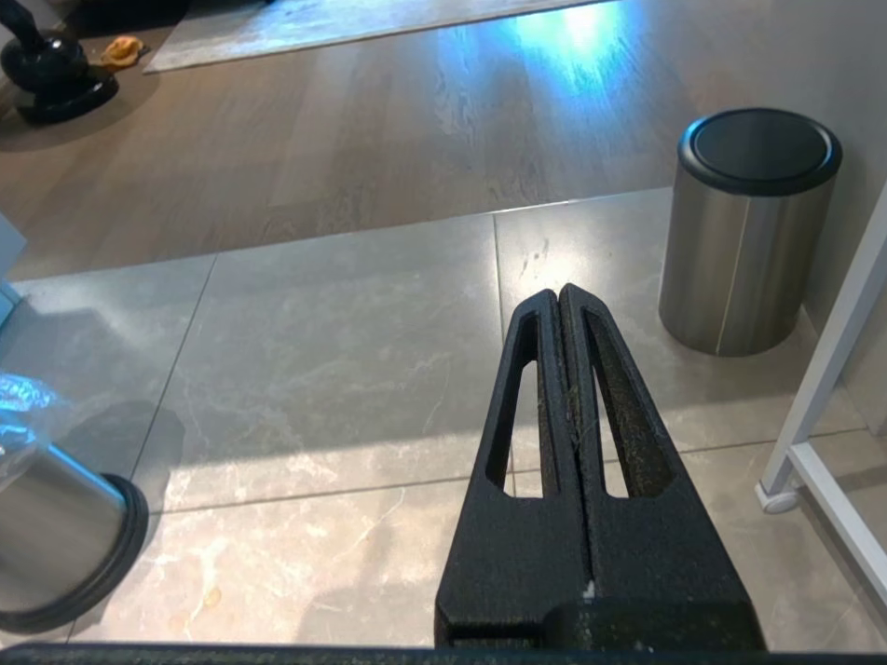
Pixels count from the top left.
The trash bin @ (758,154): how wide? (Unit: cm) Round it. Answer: My estimate is 20 centimeters.
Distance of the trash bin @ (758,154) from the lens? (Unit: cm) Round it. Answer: The trash bin @ (758,154) sits about 76 centimeters away.
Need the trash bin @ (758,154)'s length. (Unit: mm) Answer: Around 360 millimeters long.
